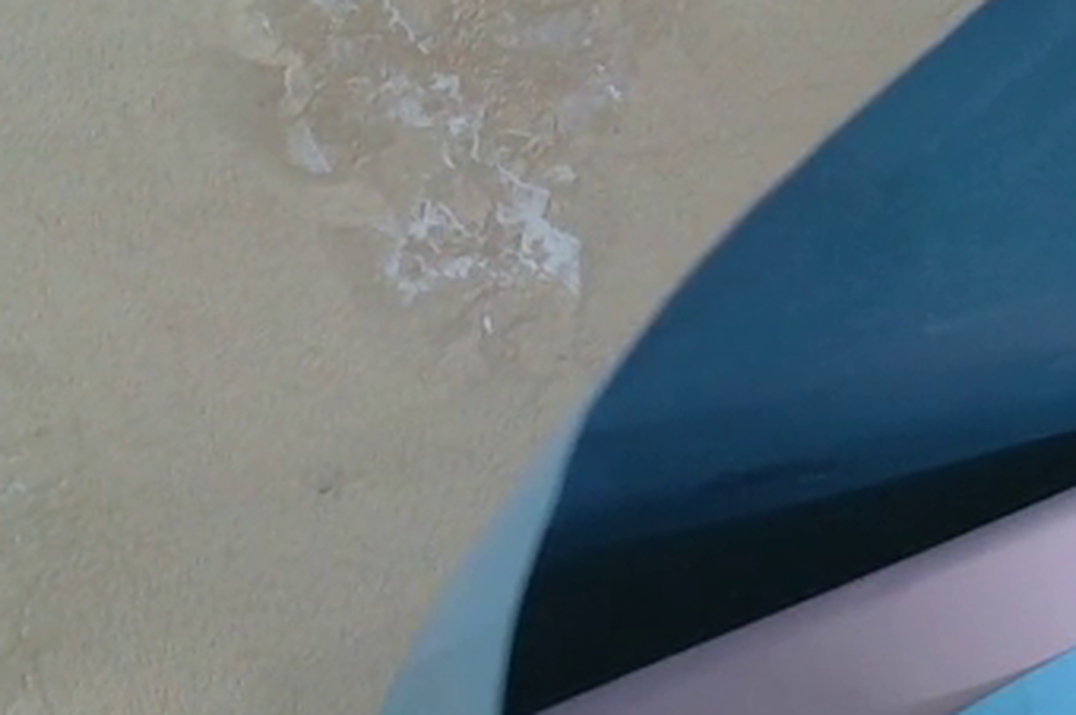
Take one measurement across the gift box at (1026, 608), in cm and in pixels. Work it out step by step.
True span: about 1.2 cm
Opposite edges: (990, 526), (1049, 659)
Span in the image = sqrt((1049 - 990)^2 + (659 - 526)^2) = 145 px
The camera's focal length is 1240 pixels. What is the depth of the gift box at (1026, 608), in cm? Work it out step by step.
Distance = focal length * true span / span in the image = 1240 * 1.2 / 145 = 10.3 cm
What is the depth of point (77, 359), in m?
0.231
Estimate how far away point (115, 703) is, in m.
0.216
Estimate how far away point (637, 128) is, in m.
0.278
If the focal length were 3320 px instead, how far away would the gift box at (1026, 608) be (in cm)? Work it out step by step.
Distance = focal length * true span / span in the image = 3320 * 1.2 / 145 = 27.5 cm
